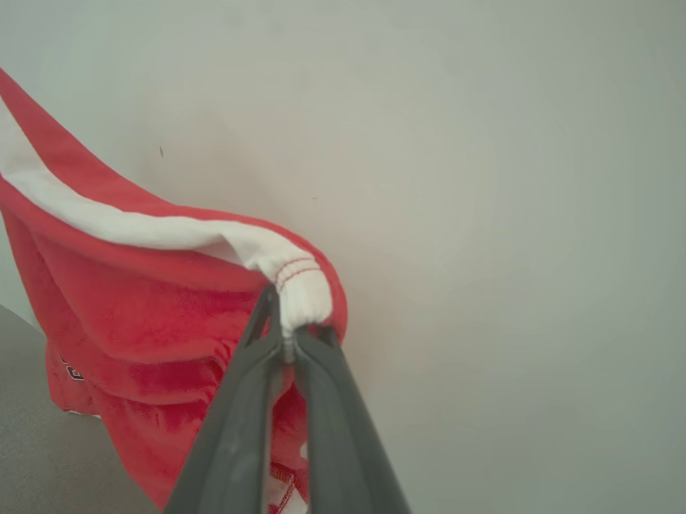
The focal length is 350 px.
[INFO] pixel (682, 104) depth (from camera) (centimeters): 18.7
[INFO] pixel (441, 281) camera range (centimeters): 26.8
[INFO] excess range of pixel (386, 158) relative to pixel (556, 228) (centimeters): 3.7
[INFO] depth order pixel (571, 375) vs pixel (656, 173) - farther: pixel (571, 375)
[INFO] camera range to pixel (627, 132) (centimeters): 20.0
